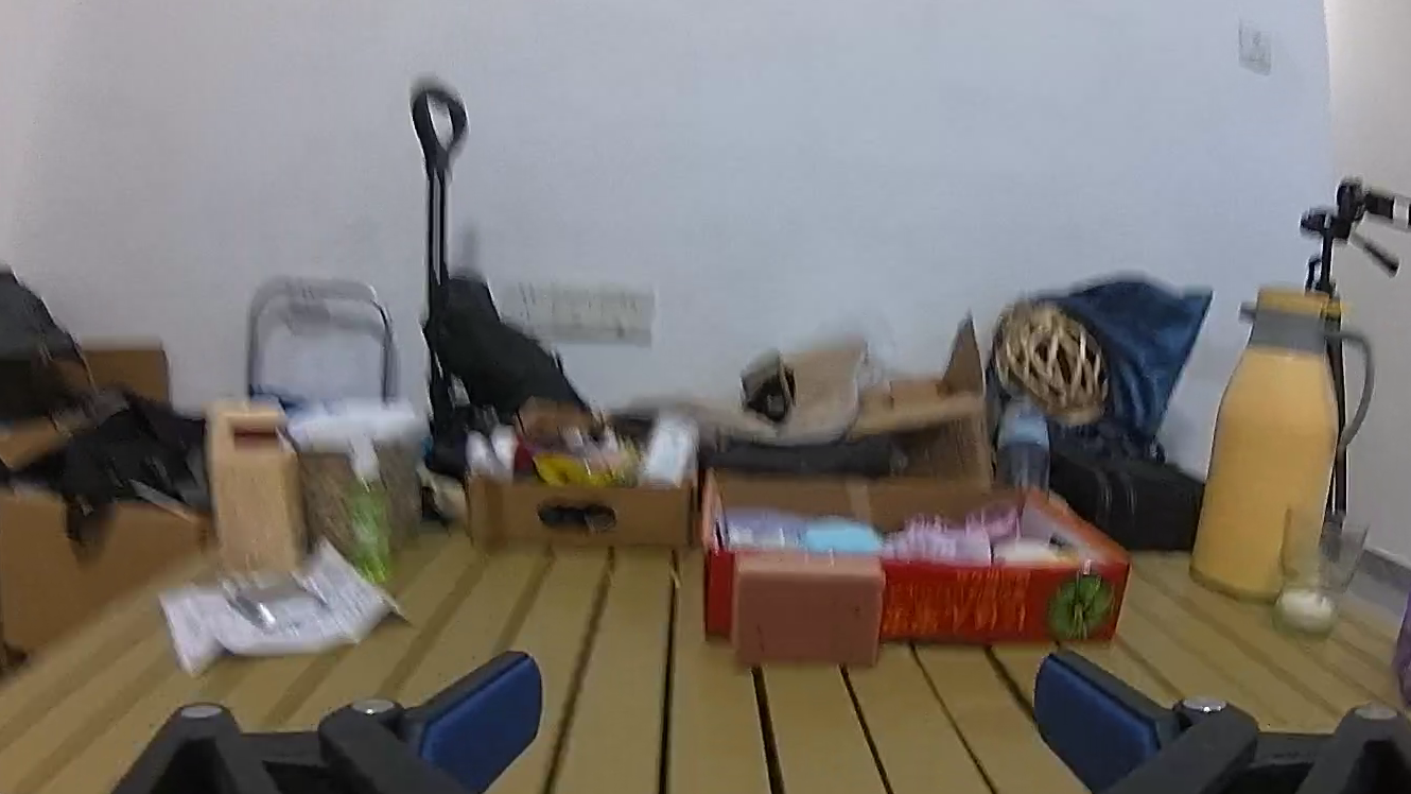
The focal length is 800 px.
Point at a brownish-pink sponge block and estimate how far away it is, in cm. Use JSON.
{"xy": [808, 606], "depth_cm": 51.2}
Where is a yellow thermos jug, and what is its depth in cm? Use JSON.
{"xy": [1273, 458], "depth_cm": 66.0}
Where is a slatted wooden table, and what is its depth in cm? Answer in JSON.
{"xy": [626, 712], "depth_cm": 44.7}
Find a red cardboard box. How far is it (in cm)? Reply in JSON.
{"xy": [1008, 596], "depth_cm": 55.9}
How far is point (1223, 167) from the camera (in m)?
1.305
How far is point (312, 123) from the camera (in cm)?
110.5
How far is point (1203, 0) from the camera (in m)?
1.227
